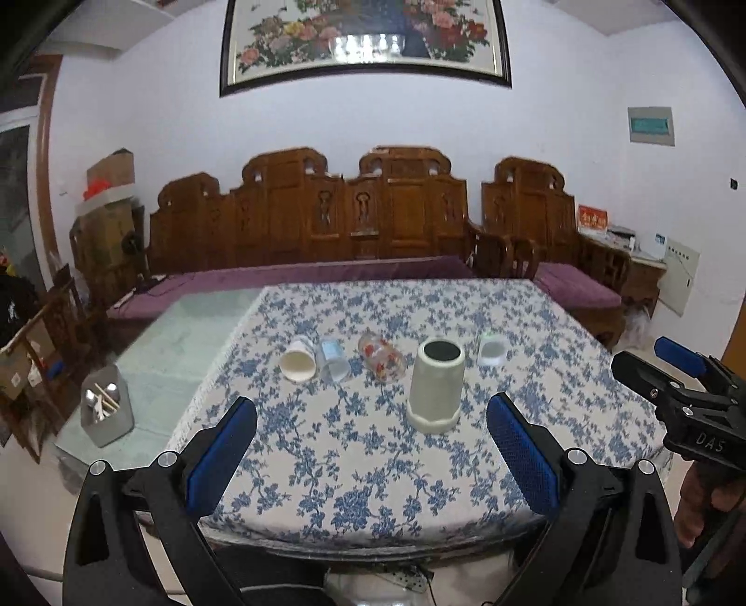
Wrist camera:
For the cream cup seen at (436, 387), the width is 76 millimeters.
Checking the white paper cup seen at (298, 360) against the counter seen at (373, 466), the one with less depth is the counter.
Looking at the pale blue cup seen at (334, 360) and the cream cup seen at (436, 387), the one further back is the pale blue cup.
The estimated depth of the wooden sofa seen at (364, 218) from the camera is 1550 millimeters.
